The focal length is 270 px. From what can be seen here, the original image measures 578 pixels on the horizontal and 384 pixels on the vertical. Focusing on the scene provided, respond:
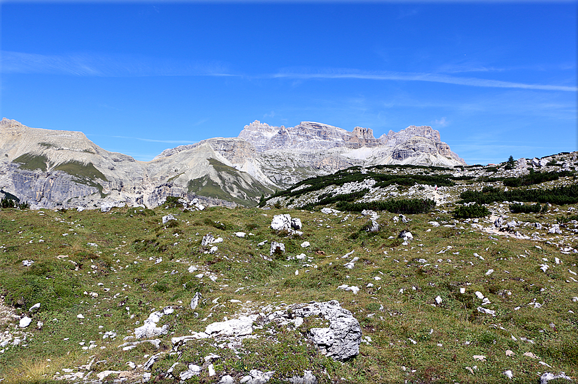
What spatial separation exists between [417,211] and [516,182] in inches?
1245

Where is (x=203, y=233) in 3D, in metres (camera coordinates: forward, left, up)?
(24.28, 7.76, -3.81)

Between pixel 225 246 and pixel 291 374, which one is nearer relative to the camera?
pixel 291 374

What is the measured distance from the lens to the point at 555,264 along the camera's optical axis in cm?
1702

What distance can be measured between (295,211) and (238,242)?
715 inches

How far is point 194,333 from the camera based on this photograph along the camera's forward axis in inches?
424

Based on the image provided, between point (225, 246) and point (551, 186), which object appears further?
point (551, 186)

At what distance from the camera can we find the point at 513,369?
29.7 ft

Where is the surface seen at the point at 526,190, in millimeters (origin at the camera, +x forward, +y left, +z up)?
(48187, -42482, 153)

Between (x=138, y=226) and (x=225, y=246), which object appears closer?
(x=225, y=246)

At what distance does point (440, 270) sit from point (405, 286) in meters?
3.14

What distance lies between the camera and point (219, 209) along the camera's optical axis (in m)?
39.9

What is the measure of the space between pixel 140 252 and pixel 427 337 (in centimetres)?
2239

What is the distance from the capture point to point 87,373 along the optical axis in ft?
28.1

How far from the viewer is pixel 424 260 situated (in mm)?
18199

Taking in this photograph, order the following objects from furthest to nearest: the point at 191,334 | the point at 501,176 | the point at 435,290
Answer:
the point at 501,176, the point at 435,290, the point at 191,334

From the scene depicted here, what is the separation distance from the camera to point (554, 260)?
1752 centimetres

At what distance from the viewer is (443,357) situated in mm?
9865

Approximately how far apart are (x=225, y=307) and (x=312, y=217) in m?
22.7

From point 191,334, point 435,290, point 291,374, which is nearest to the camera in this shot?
point 291,374

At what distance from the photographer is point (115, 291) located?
1604 centimetres

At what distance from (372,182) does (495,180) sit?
28879 mm

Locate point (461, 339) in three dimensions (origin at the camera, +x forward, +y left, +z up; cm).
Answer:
(1087, -694, -596)
